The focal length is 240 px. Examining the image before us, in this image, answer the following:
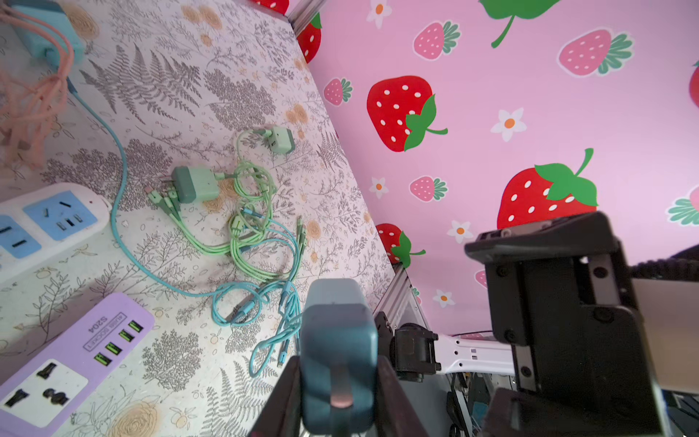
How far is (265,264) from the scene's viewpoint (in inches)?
15.99

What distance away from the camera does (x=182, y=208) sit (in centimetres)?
32.8

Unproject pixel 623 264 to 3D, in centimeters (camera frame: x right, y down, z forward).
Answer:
(15.9, 1.8, 13.6)

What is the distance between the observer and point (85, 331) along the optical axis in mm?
212

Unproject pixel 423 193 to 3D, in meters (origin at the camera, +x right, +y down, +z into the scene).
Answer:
(0.237, -0.092, 0.680)

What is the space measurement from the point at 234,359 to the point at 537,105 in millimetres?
700

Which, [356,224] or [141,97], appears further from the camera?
[356,224]

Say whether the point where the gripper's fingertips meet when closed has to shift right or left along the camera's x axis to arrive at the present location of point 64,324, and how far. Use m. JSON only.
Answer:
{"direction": "left", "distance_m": 0.252}

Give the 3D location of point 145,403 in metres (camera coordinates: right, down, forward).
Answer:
(-0.201, 0.169, 0.253)

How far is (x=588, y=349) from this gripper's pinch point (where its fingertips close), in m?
0.14

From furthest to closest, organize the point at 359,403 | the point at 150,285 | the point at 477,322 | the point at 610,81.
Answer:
the point at 477,322 > the point at 610,81 > the point at 150,285 > the point at 359,403

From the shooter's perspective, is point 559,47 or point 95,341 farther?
point 559,47

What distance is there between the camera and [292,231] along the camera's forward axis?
470mm

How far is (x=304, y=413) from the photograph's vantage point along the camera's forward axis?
0.270 ft

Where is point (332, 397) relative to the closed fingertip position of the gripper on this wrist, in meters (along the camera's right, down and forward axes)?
(-0.001, -0.003, -0.020)

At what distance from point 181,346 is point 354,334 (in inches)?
11.75

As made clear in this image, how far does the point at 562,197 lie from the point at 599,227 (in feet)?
1.75

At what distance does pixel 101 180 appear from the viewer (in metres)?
0.27

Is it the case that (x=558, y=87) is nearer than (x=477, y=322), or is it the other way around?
(x=558, y=87)

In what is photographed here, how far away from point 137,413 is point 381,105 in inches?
28.00

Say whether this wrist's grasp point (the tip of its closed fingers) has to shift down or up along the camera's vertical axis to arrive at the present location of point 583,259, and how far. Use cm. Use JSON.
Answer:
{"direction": "up", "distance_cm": 3.4}

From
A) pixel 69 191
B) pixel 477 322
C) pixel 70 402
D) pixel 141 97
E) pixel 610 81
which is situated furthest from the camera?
pixel 477 322

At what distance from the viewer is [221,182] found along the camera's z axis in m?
0.38

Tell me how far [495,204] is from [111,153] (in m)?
0.72

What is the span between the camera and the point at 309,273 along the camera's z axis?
1.559 ft

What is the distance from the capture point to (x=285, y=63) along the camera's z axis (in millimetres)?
580

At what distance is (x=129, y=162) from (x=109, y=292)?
144 mm
